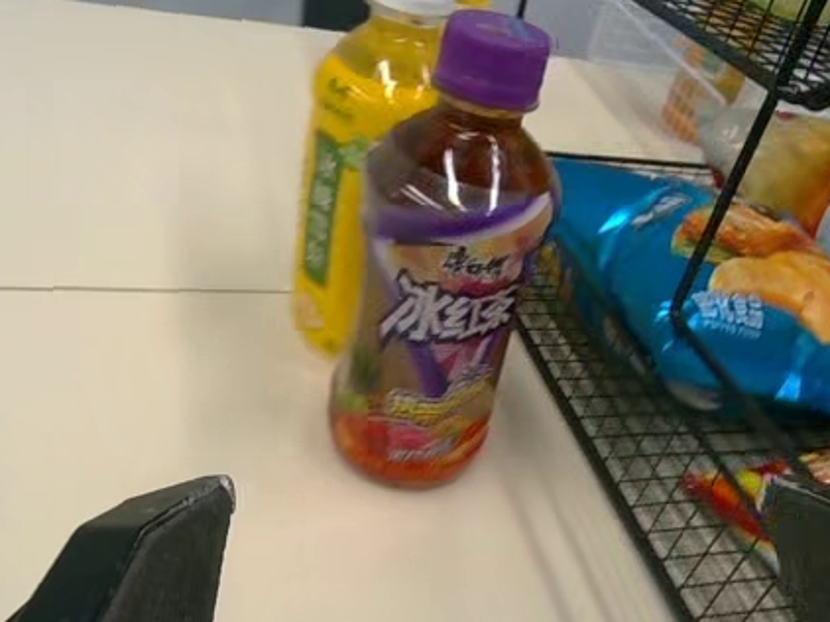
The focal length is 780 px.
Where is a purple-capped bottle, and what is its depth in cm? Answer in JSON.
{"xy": [443, 250], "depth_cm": 21.8}
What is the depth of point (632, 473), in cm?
31.5
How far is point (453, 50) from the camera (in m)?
0.20
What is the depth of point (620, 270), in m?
0.30
